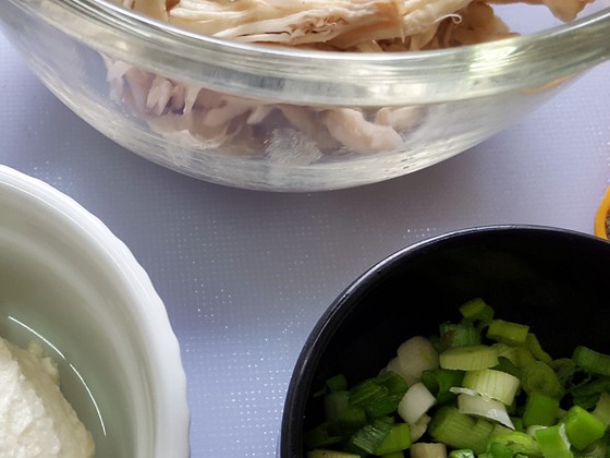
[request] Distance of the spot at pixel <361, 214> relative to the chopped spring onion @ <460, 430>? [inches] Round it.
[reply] 2 inches
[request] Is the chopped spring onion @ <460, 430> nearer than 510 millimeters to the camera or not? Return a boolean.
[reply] true
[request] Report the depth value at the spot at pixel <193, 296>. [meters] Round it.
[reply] 0.26 meters
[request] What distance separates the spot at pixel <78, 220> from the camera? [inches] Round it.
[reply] 9 inches
